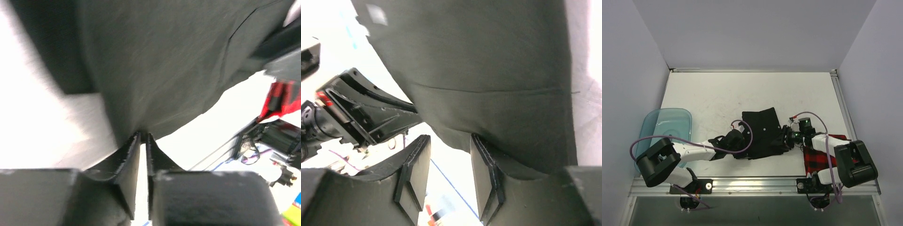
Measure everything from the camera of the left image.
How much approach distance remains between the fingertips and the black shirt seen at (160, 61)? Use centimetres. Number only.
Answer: 2.9
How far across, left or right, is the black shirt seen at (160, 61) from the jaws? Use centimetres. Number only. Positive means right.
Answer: 1.2
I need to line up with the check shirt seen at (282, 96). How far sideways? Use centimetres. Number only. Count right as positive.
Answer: 23.0
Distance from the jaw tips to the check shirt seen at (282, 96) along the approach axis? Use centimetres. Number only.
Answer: 14.4
